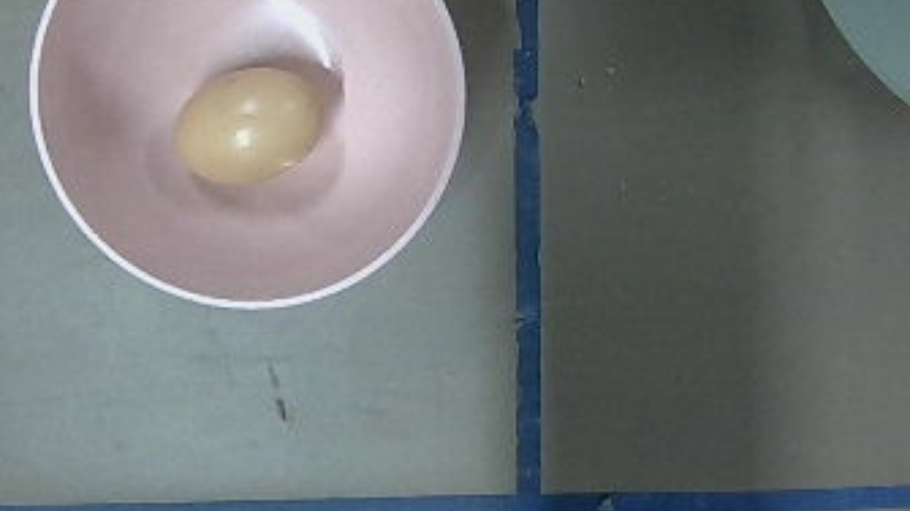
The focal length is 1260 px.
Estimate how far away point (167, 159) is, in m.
0.49
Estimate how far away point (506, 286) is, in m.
0.51
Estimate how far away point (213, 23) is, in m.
0.49
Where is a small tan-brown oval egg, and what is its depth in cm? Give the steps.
Location: (253, 120)
Edge pixels: (175, 126), (321, 126)
Apparent size = 321 - 175 = 146 px
Physical size ≈ 5.4 cm
Distance from the camera = focal length × physical size / apparent size = 1260 × 5.4 / 146 = 46.6 cm
